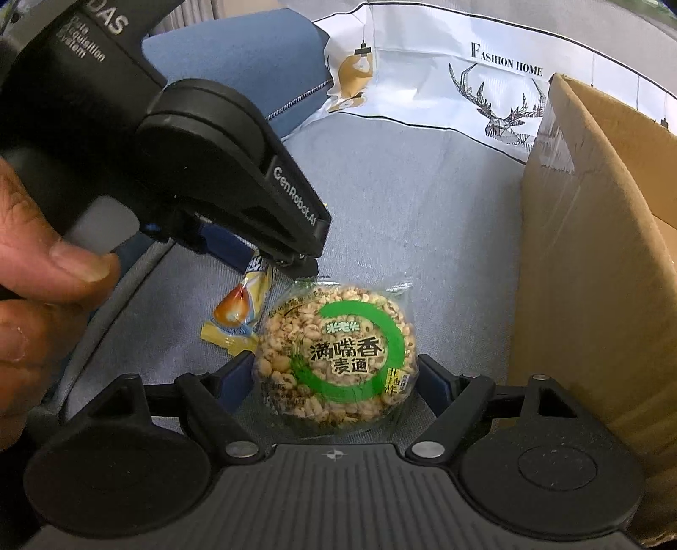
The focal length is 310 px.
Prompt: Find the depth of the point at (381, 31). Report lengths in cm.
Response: About 39.4 centimeters

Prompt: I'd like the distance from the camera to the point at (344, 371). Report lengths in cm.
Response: About 11.1 centimeters

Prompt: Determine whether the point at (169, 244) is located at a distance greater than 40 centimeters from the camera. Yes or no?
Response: No

